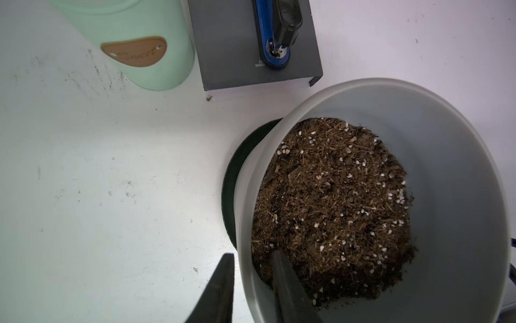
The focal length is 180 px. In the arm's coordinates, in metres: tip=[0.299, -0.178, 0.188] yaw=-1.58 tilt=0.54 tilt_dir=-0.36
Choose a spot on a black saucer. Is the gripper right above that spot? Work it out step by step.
Black saucer: at (228, 210)
Where the gripper would land: (252, 253)
Gap right in the image ≈ -0.005 m
Gap up in the image ≈ -0.011 m (measured in the arm's xy plane; from this camera angle, the point appears above the landing spot)
Image right, in the arm's axes = (cos(yaw), sin(yaw)) = (cos(-1.58), sin(-1.58)) = (-0.009, -1.000)
Image up, in the arm's axes = (-sin(yaw), cos(yaw)) = (1.000, -0.009)
Move = gap right * image right + gap up * image up = -0.005 * (-0.009, -1.000) + (-0.011) * (1.000, -0.009) = (-0.011, 0.005) m
Target = tip + move = (0.299, -0.178) + (-0.011, 0.005) = (0.288, -0.173) m
Length of the move = sqrt((-0.011)^2 + 0.005^2) = 0.012 m
Lined up (within 0.02 m)? 0.012 < 0.02, so yes
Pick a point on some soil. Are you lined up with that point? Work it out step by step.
Soil: at (334, 201)
Where the gripper would land: (252, 253)
Gap right in the image ≈ 0.099 m
Gap up in the image ≈ 0.013 m
Image right, in the arm's axes = (cos(yaw), sin(yaw)) = (cos(-1.58), sin(-1.58)) = (-0.009, -1.000)
Image up, in the arm's axes = (-sin(yaw), cos(yaw)) = (1.000, -0.009)
Move = gap right * image right + gap up * image up = 0.099 * (-0.009, -1.000) + 0.013 * (1.000, -0.009) = (0.012, -0.099) m
Target = tip + move = (0.299, -0.178) + (0.012, -0.099) = (0.311, -0.277) m
Length of the move = sqrt(0.012^2 + (-0.099)^2) = 0.100 m
Lined up (within 0.02 m)? 0.100 >= 0.02, so no
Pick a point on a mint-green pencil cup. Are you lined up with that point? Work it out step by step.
Mint-green pencil cup: at (138, 30)
Where the gripper would land: (252, 253)
Gap right in the image ≈ -0.086 m
Gap up in the image ≈ 0.158 m
Image right, in the arm's axes = (cos(yaw), sin(yaw)) = (cos(-1.58), sin(-1.58)) = (-0.009, -1.000)
Image up, in the arm's axes = (-sin(yaw), cos(yaw)) = (1.000, -0.009)
Move = gap right * image right + gap up * image up = -0.086 * (-0.009, -1.000) + 0.158 * (1.000, -0.009) = (0.159, 0.085) m
Target = tip + move = (0.299, -0.178) + (0.159, 0.085) = (0.458, -0.093) m
Length of the move = sqrt(0.159^2 + 0.085^2) = 0.180 m
Lined up (within 0.02 m)? 0.180 >= 0.02, so no
